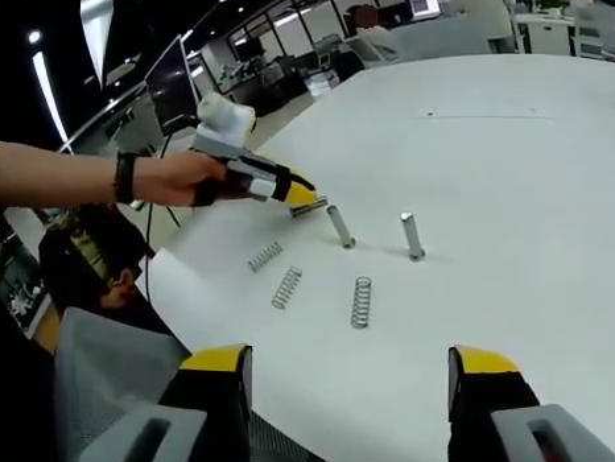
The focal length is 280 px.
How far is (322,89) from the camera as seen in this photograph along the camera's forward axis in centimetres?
465.8

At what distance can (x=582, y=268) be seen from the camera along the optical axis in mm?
163

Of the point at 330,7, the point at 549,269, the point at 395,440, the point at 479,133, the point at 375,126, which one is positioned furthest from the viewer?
the point at 330,7

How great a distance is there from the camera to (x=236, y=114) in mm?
315

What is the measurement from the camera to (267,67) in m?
4.690

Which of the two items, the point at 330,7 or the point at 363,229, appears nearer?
the point at 363,229

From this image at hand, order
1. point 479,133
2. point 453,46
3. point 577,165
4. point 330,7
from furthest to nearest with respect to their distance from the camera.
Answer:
point 330,7
point 453,46
point 479,133
point 577,165

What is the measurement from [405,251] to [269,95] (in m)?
5.249

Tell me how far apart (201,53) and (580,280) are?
6.425m

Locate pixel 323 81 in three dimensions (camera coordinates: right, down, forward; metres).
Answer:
(0.241, -2.847, 4.770)

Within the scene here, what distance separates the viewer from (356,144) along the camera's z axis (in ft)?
1.747

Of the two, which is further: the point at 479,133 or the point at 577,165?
the point at 479,133

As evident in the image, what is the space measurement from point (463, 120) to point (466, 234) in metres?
0.298

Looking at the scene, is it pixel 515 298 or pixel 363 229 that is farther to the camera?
pixel 363 229

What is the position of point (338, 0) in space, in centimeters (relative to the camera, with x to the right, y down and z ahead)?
(40.3, -429.4, 387.9)

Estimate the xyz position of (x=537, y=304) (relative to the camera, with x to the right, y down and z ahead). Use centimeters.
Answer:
(19.4, 6.5, 17.3)

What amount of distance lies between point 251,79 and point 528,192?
17.656ft

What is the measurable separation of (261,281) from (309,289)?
78mm

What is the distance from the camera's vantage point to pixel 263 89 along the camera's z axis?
4752 mm

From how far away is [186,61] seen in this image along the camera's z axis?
0.497 metres

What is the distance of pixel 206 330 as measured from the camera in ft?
1.114

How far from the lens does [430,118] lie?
493 millimetres

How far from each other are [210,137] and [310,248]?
7.48 inches
